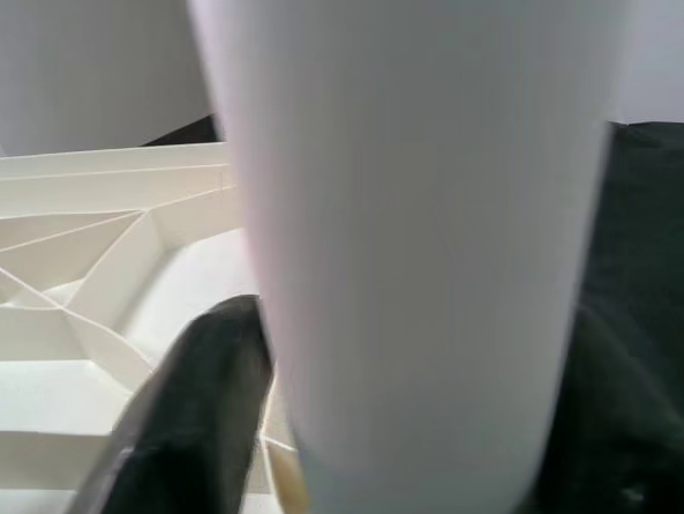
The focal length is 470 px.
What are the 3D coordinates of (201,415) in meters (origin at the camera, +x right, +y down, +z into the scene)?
(-0.019, 0.021, 0.061)

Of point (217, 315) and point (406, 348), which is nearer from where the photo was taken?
point (406, 348)

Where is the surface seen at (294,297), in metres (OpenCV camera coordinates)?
(-0.006, 0.005, 0.056)

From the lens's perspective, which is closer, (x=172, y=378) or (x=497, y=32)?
(x=497, y=32)

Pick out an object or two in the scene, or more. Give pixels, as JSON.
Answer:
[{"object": "leg", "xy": [427, 220]}]

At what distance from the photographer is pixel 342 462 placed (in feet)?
0.203

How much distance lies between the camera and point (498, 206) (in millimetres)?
52

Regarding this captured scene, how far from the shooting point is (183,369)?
2.61 inches

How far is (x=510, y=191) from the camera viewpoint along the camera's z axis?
2.01 inches

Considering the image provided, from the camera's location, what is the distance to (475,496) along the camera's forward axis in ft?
0.198

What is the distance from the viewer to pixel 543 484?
0.062 metres

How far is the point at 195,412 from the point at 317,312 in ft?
0.074

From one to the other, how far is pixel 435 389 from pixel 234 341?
33 mm

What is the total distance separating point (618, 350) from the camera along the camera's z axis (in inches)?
2.54

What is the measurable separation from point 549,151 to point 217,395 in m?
0.051

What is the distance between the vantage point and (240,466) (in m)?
0.067

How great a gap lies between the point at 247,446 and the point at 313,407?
0.017 m

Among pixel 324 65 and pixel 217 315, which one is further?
pixel 217 315
